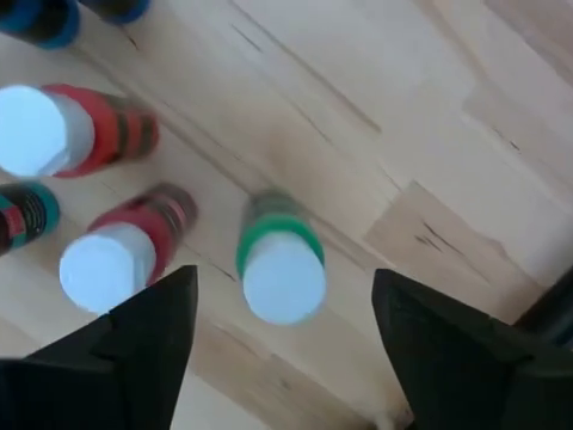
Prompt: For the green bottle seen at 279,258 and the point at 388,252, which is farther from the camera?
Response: the point at 388,252

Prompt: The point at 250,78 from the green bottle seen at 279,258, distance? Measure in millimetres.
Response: around 118 millimeters

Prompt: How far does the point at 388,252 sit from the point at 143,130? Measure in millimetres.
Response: around 150 millimeters

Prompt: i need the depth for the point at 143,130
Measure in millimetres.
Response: around 180 millimeters

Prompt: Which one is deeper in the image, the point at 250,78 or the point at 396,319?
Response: the point at 250,78

